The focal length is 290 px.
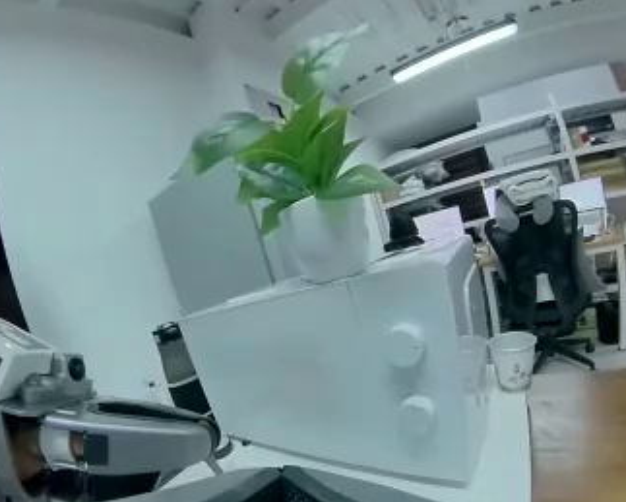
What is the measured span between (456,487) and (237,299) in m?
0.42

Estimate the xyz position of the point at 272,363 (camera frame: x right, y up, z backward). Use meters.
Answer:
(-0.054, -0.150, -0.370)

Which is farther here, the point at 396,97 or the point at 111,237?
the point at 396,97

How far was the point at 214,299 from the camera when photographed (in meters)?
1.04

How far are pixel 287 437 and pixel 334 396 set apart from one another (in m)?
0.14

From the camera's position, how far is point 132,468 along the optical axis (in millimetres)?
117

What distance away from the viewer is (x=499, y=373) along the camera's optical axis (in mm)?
401

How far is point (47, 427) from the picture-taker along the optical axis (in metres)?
0.11

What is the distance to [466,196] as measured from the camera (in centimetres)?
304.1

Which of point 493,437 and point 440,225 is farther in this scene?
point 440,225

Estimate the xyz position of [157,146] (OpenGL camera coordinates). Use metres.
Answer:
(-0.699, 0.516, -1.280)

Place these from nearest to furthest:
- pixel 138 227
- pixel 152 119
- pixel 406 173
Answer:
pixel 138 227, pixel 152 119, pixel 406 173

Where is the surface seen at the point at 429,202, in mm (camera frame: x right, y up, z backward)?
(1229, 544, -3130)

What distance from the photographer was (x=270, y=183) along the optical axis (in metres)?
0.31

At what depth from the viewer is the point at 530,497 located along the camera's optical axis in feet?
0.64

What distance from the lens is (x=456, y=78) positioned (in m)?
3.12

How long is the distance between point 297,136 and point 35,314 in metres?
1.00

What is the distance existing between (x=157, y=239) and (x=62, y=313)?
48.6 cm

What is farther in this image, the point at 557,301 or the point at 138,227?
the point at 557,301

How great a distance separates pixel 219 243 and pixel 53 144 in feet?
2.57

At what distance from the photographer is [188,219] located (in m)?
1.04

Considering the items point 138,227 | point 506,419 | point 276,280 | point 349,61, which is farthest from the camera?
point 349,61

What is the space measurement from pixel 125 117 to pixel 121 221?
20.40 inches
